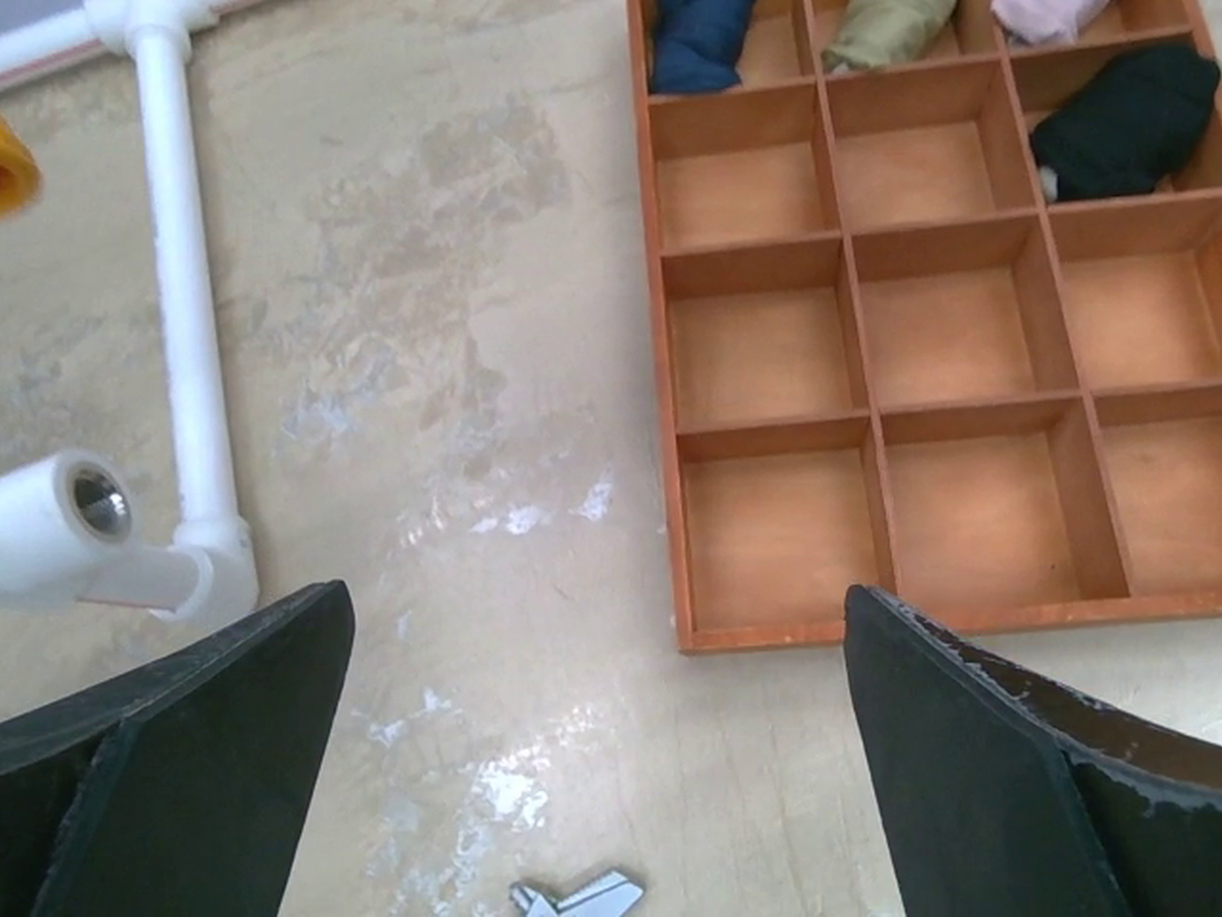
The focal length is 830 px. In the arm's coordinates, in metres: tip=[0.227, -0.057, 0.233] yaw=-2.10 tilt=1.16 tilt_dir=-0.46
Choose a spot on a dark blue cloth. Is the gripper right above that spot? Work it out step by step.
Dark blue cloth: at (694, 46)
Spot straight below the gripper: (691, 677)
Error right in the picture ≈ 0.010 m
Error up in the picture ≈ 0.296 m
Picture right, in the arm's axes = (cos(yaw), sin(yaw)) = (cos(-2.10), sin(-2.10)) = (-0.505, -0.863)
Picture up, in the arm's axes = (-sin(yaw), cos(yaw)) = (0.863, -0.505)
Move = error right × picture right + error up × picture up = 0.010 × (-0.505, -0.863) + 0.296 × (0.863, -0.505) = (0.250, -0.158) m
Goal = tip + move = (0.227, -0.057) + (0.250, -0.158) = (0.477, -0.215) m
Length of the move = √(0.250² + (-0.158)²) = 0.296 m
Lined up (within 0.02 m)? 0.296 ≥ 0.02, so no
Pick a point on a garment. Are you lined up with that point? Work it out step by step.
Garment: at (1127, 128)
Spot straight below the gripper: (691, 677)
Error right in the picture ≈ 0.197 m
Error up in the picture ≈ 0.225 m
Picture right, in the arm's axes = (cos(yaw), sin(yaw)) = (cos(-2.10), sin(-2.10)) = (-0.505, -0.863)
Picture up, in the arm's axes = (-sin(yaw), cos(yaw)) = (0.863, -0.505)
Move = error right × picture right + error up × picture up = 0.197 × (-0.505, -0.863) + 0.225 × (0.863, -0.505) = (0.095, -0.284) m
Goal = tip + move = (0.227, -0.057) + (0.095, -0.284) = (0.322, -0.341) m
Length of the move = √(0.095² + (-0.284)²) = 0.299 m
Lined up (within 0.02 m)? 0.299 ≥ 0.02, so no
